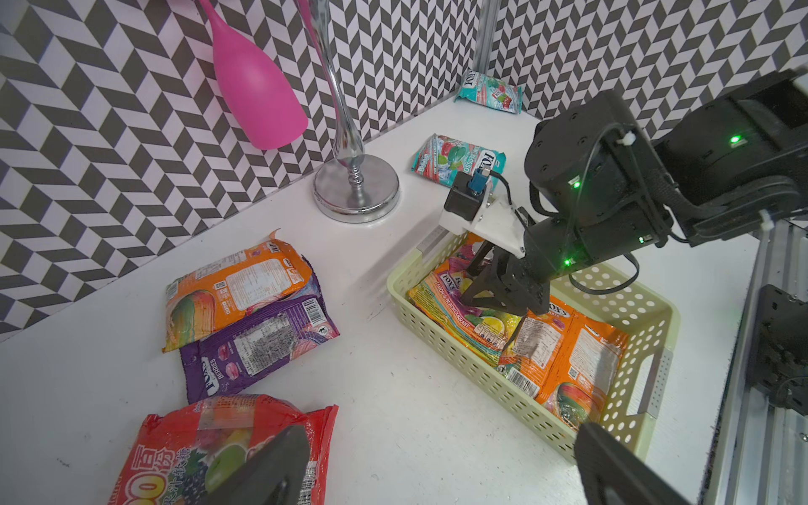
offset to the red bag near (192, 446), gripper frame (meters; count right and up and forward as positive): -0.211, -0.158, 0.096
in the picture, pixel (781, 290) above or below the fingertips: above
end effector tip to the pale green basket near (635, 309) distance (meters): 0.375
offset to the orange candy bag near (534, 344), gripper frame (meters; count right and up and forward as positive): 0.136, -0.152, 0.217
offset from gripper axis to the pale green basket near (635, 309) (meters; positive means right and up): 0.266, -0.116
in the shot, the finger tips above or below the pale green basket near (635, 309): below
